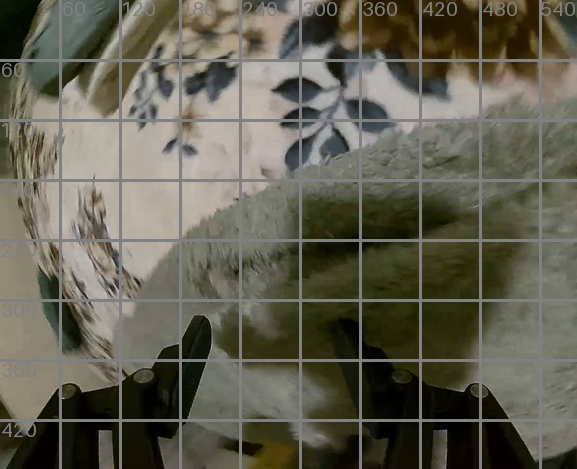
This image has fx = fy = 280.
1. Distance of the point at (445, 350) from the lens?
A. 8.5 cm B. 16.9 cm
A
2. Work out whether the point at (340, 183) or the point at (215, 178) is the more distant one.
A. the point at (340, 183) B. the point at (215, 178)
B
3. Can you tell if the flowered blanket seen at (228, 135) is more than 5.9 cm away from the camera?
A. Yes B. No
A
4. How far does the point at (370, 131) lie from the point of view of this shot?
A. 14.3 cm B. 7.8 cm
B
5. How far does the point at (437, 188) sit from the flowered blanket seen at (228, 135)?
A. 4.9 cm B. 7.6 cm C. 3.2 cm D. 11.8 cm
B
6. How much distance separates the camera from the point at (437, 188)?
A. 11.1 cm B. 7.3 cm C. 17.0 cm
B
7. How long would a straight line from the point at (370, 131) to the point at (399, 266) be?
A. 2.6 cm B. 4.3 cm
B
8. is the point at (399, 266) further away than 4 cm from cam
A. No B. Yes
B
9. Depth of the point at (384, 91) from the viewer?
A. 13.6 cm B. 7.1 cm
B
